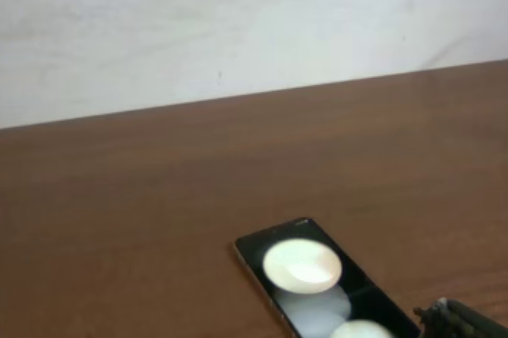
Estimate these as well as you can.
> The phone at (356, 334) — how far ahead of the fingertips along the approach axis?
Moving straight along its axis, the tool tip reaches the level of the phone at (356, 334) after 0.138 m.
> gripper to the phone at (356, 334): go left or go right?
To center on the phone at (356, 334), the arm must translate right.
